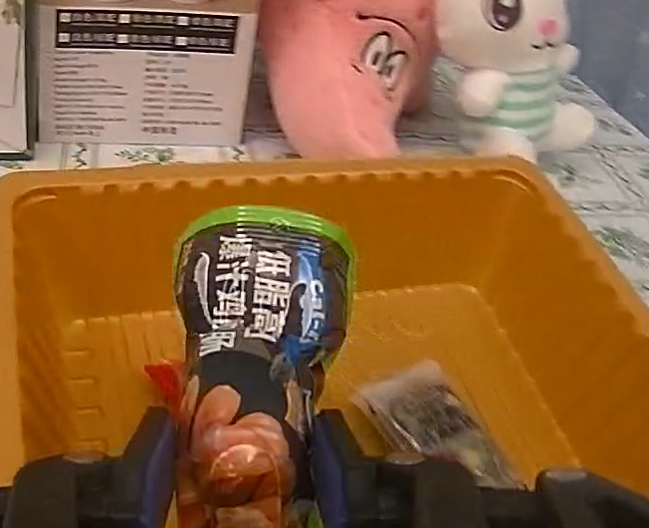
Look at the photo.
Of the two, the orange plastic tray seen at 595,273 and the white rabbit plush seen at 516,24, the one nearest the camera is the orange plastic tray.
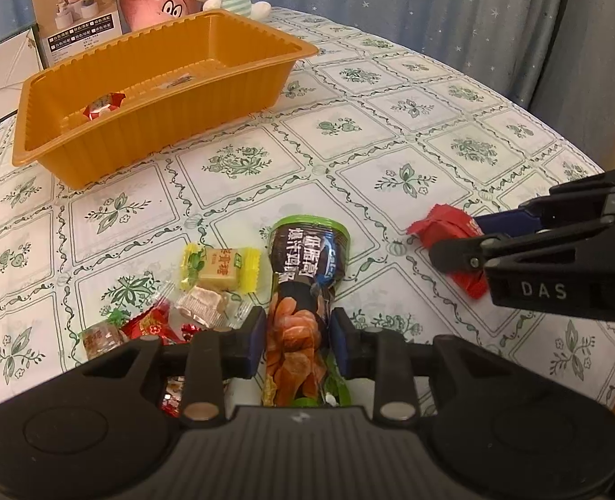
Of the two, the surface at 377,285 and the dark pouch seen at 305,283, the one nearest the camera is the dark pouch seen at 305,283.
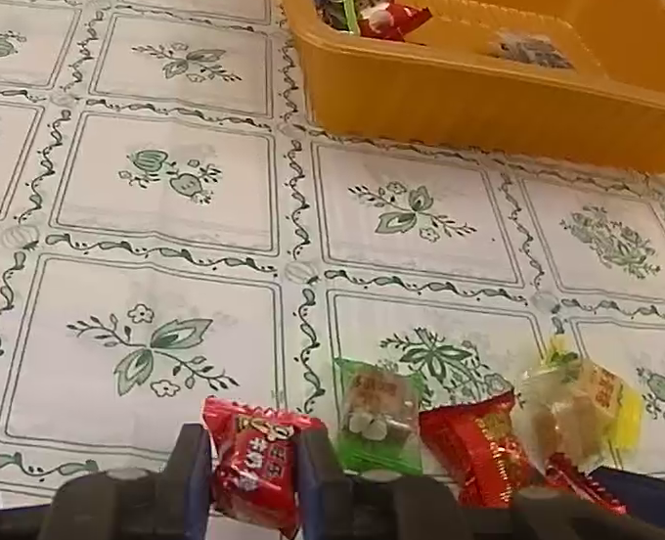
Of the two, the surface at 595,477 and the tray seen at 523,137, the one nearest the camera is the surface at 595,477.
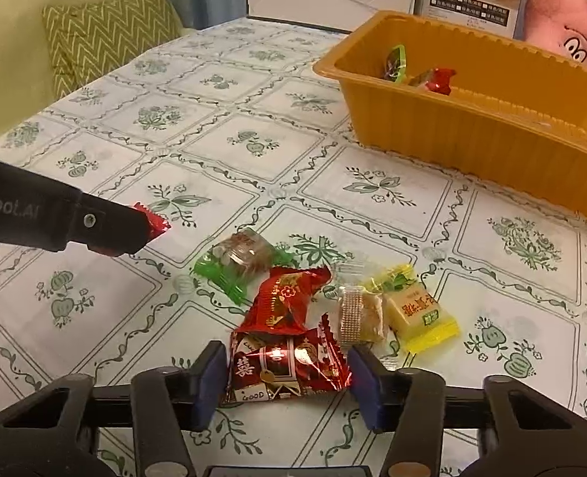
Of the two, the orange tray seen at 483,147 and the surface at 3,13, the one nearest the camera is the orange tray seen at 483,147.
